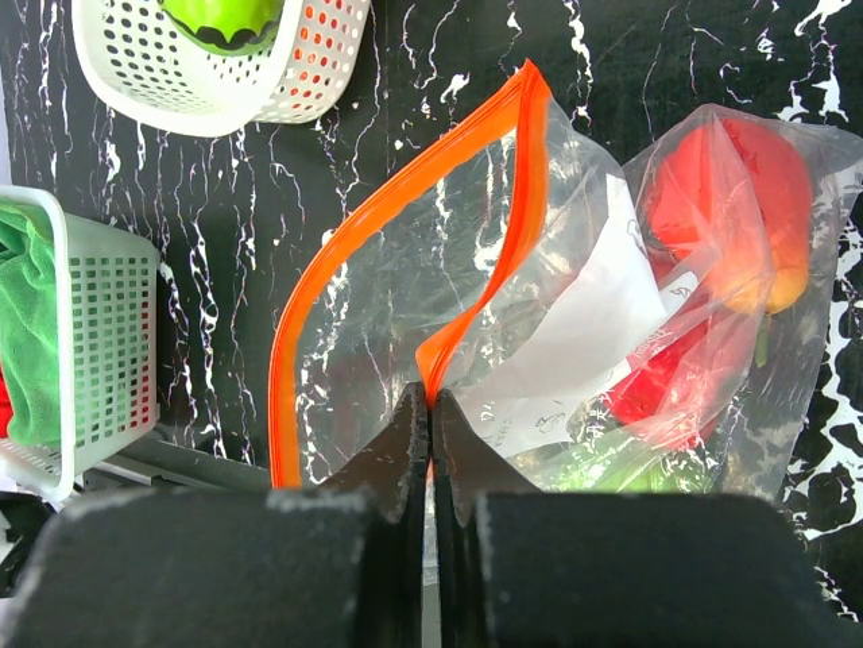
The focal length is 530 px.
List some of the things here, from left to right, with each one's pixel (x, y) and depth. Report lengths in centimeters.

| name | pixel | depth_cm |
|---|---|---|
| green towel | [28, 312] | 44.5 |
| white plastic basket | [105, 276] | 44.9 |
| white plastic basket | [132, 56] | 41.7 |

